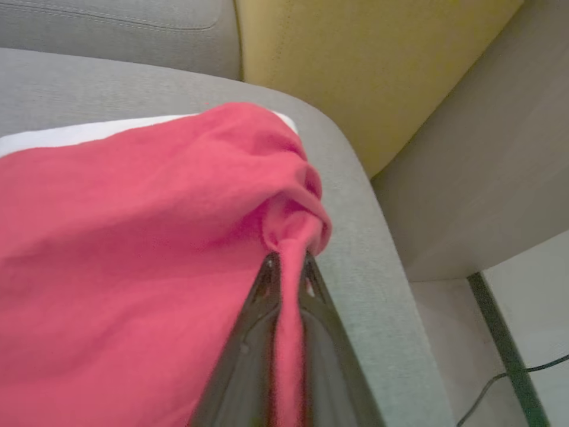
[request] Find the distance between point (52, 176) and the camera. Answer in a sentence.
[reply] The depth of point (52, 176) is 0.159 metres.
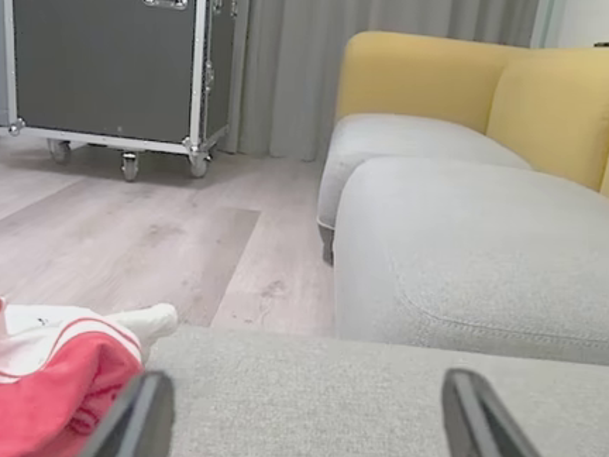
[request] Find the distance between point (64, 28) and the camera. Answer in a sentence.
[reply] The depth of point (64, 28) is 2.656 metres.
